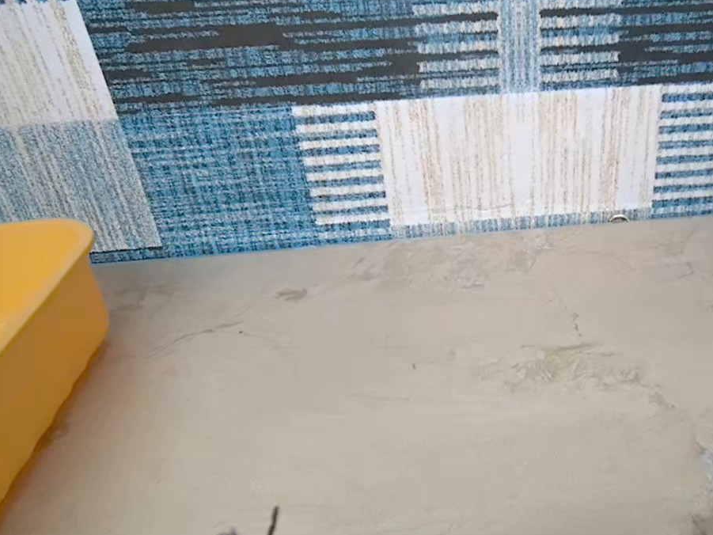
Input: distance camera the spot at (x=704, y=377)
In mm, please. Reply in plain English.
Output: The camera is 275 millimetres from the spot at (x=704, y=377).
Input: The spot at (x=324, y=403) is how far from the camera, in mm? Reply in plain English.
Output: Maybe 329 millimetres.
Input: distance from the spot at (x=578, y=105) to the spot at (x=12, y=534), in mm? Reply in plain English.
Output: approx 450 millimetres
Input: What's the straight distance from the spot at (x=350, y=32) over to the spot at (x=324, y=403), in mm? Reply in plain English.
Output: Best guess: 281 millimetres.
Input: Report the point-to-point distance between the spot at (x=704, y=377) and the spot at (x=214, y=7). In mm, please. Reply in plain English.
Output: Looks like 440 millimetres.
